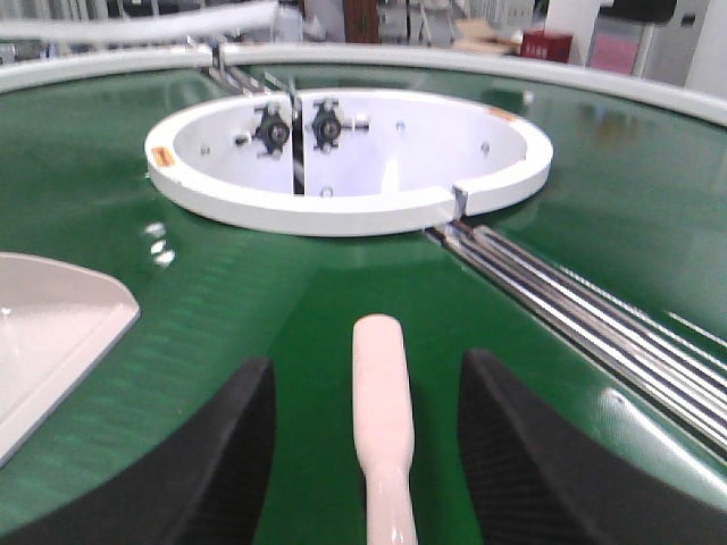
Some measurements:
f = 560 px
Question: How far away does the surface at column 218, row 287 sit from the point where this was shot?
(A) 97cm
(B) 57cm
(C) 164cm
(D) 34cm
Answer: (B) 57cm

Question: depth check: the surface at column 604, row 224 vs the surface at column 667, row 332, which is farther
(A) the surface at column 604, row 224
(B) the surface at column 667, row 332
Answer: (A) the surface at column 604, row 224

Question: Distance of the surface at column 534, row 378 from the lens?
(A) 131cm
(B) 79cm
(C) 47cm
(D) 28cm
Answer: (C) 47cm

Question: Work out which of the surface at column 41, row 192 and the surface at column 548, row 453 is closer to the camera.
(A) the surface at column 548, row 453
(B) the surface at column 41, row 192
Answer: (A) the surface at column 548, row 453

